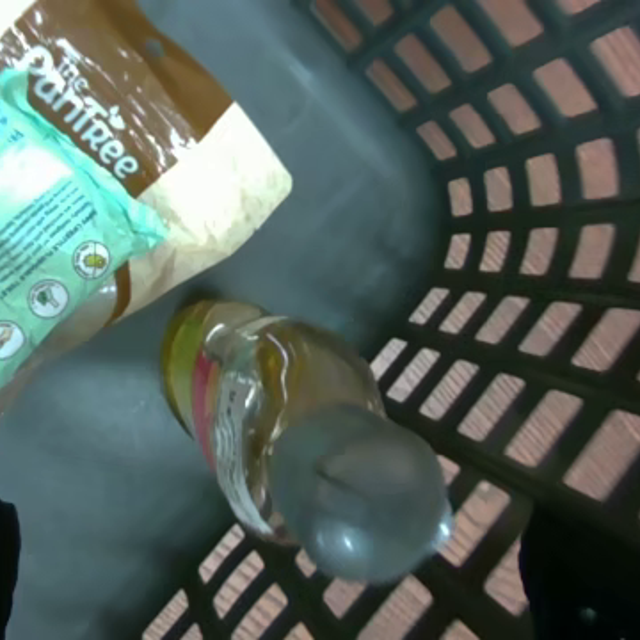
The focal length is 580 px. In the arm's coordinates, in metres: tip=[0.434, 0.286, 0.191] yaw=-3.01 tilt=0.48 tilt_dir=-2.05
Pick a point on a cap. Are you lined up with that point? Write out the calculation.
Cap: at (356, 482)
Going straight down, the gripper lands at: (197, 440)
Offset right in the picture ≈ 0.019 m
Offset up in the picture ≈ 0.006 m (measured in the arm's xy plane; from this camera angle, the point appears below the landing spot)
Picture right, in the arm's axes = (cos(yaw), sin(yaw)) = (cos(-3.01), sin(-3.01)) = (-0.991, -0.131)
Picture up, in the arm's axes = (-sin(yaw), cos(yaw)) = (0.131, -0.991)
Move = offset right × picture right + offset up × picture up = 0.019 × (-0.991, -0.131) + 0.006 × (0.131, -0.991) = (-0.018, -0.008) m
Goal = tip + move = (0.434, 0.286) + (-0.018, -0.008) = (0.416, 0.278) m
Distance to move = √((-0.018)² + (-0.008)²) = 0.01970 m
Lined up (within 0.02 m)? 0.01970 < 0.02, so yes
